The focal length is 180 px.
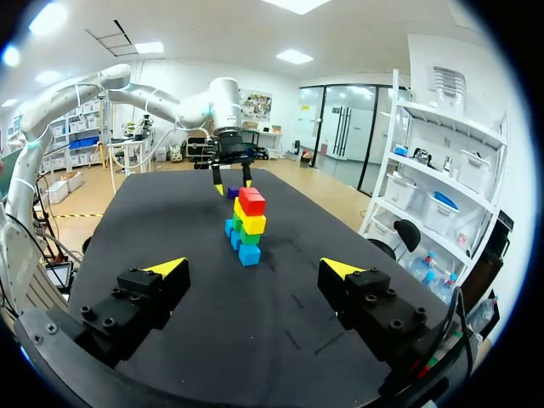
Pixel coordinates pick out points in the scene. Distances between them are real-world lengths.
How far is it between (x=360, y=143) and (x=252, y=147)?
8.564 feet

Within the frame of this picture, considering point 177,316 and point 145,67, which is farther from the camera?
point 145,67

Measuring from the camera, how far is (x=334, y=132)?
12.698ft

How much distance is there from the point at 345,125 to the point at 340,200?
6.564 feet

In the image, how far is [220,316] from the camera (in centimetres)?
20.7

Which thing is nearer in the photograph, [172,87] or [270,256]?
[270,256]

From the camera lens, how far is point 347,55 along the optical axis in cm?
235.6

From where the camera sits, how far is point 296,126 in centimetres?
503.3

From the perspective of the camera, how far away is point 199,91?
357.5cm

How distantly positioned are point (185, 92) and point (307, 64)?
294.4cm

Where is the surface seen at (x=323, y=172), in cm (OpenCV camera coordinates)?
(156.2, -64.0, 426.2)

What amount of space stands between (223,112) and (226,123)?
0.123 ft

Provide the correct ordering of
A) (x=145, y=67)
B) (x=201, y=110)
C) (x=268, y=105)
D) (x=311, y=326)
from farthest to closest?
(x=268, y=105)
(x=145, y=67)
(x=201, y=110)
(x=311, y=326)

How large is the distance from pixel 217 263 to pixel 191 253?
0.055 meters

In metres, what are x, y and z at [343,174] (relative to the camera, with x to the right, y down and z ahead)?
(1.901, -0.549, 3.781)

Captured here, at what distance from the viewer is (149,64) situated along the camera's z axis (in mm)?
2718

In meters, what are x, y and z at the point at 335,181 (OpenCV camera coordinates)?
(1.625, -0.375, 3.672)

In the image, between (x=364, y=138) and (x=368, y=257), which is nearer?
(x=368, y=257)

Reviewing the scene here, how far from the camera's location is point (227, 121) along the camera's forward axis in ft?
1.638

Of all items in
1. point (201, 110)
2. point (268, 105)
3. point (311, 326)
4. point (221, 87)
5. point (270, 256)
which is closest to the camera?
point (311, 326)

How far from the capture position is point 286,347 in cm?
17.2

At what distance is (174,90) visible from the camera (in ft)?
10.950

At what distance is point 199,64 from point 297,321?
4838mm
